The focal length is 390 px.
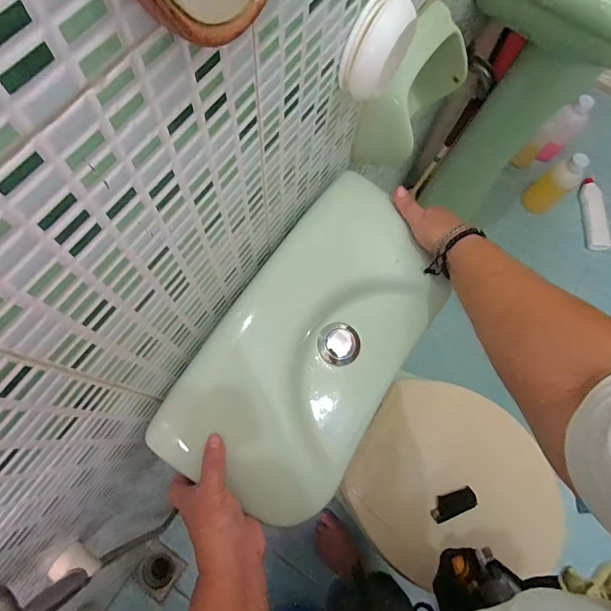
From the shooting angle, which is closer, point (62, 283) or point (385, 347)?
point (62, 283)

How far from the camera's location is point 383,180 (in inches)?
45.79

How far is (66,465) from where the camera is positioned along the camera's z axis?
308 mm

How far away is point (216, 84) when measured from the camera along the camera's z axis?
0.205 m

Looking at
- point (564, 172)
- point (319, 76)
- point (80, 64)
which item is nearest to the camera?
point (80, 64)

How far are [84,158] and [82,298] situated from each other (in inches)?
3.16

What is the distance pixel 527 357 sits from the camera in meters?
0.329

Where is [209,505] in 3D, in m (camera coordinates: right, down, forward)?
(-0.083, 0.171, 0.333)

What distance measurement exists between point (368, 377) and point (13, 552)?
0.349 metres

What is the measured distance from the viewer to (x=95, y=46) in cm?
13.6

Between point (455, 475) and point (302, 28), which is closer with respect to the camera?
point (302, 28)

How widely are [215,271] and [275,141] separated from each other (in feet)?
0.385

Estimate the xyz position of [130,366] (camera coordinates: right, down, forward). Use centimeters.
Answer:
(-13.8, 4.8, 30.7)

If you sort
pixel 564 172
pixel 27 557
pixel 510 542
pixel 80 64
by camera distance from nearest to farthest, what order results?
pixel 80 64 < pixel 27 557 < pixel 510 542 < pixel 564 172

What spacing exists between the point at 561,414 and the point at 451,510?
0.462 m

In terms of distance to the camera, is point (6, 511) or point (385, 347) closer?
point (6, 511)

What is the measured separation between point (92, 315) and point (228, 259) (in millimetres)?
152

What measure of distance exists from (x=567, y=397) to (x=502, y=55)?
0.827 meters

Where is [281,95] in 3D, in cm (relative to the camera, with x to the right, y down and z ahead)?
(-1.7, -14.3, 27.1)

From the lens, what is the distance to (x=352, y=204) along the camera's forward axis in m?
0.444

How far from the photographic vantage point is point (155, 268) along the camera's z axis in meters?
0.256

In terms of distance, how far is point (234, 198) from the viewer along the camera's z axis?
29.9cm

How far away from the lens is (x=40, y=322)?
0.192 m
